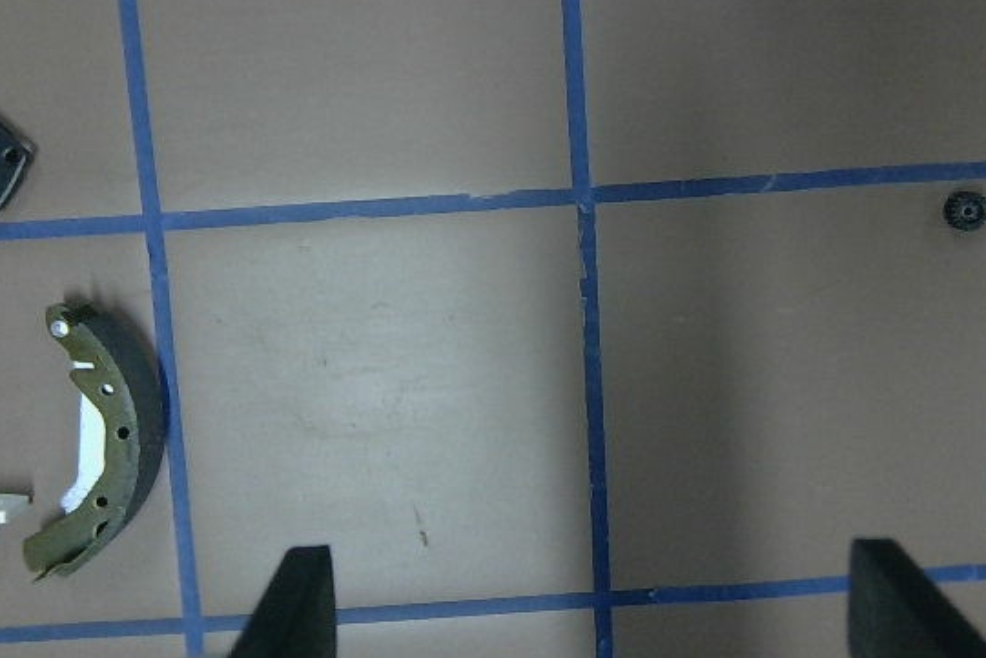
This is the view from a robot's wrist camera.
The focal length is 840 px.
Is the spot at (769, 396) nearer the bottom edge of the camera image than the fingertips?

No.

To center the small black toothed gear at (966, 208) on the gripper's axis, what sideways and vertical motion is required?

Move the gripper 23.3 centimetres right and 4.9 centimetres up.

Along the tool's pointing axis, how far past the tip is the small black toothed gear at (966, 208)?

Looks like 31.9 centimetres.

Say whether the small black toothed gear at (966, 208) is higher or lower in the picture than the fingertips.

In the picture, the small black toothed gear at (966, 208) appears higher than the fingertips.

